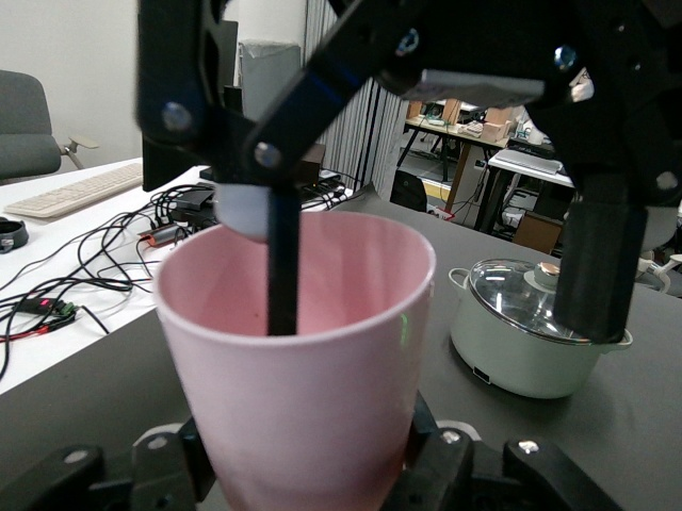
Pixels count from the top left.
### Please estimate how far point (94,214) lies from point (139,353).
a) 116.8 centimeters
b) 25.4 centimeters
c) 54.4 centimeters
c

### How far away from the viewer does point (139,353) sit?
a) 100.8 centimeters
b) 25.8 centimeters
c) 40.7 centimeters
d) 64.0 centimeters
d

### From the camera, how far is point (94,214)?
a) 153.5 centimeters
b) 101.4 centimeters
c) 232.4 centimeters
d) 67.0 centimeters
b

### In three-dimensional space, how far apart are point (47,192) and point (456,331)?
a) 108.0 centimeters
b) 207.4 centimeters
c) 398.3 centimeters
a

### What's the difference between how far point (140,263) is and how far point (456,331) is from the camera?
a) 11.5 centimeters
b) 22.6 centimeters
a

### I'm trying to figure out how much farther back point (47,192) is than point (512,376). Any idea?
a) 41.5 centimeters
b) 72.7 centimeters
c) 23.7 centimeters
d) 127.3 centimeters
a

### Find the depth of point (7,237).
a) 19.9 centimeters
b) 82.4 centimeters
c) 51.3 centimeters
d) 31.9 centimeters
b

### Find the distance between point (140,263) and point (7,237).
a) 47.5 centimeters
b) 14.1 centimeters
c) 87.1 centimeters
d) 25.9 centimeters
d

